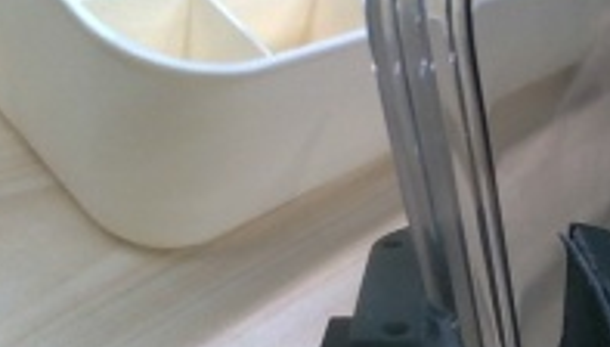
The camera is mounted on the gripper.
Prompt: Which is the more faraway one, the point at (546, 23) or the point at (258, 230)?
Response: the point at (258, 230)

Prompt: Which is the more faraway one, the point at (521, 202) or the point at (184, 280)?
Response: the point at (184, 280)

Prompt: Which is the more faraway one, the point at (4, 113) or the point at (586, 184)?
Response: the point at (4, 113)

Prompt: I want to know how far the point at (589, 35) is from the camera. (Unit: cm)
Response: Roughly 13.8 centimeters from the viewpoint.

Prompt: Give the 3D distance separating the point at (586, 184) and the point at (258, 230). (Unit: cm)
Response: Roughly 12.0 centimeters in a straight line.

